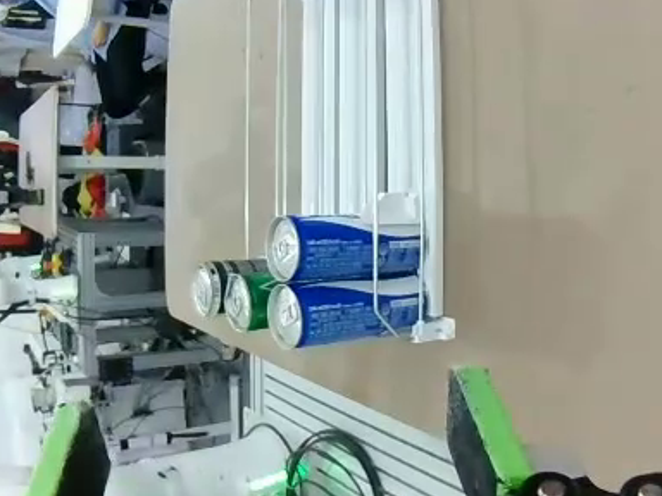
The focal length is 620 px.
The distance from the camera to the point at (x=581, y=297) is 42.4 centimetres.
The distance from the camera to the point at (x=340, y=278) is 49.9 centimetres.
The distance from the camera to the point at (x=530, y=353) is 46.5 centimetres.
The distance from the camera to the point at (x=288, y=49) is 74.3 centimetres.
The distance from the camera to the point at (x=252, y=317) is 53.9 centimetres.
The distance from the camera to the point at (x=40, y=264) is 275.1 centimetres.
